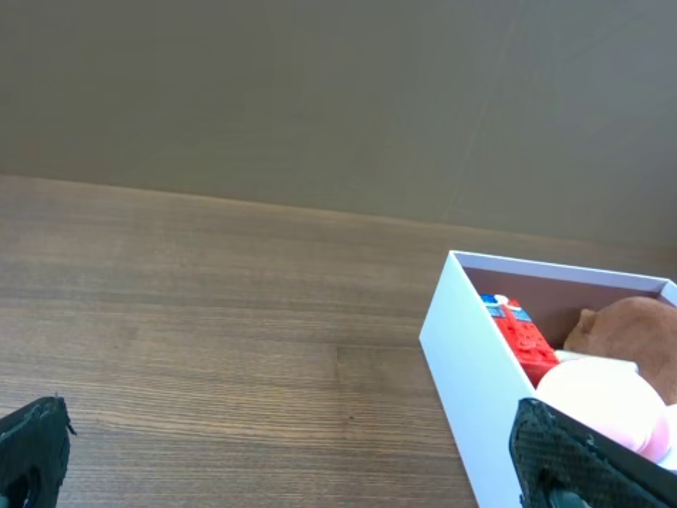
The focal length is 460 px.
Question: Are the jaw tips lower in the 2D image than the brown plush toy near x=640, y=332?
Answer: yes

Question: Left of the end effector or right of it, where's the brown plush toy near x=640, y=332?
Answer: right

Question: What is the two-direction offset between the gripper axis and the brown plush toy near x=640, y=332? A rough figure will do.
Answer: right: 0.25 m, down: 0.12 m

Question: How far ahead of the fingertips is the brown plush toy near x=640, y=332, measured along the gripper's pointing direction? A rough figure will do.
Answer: 0.20 m

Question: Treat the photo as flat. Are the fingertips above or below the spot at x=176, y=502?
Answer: above

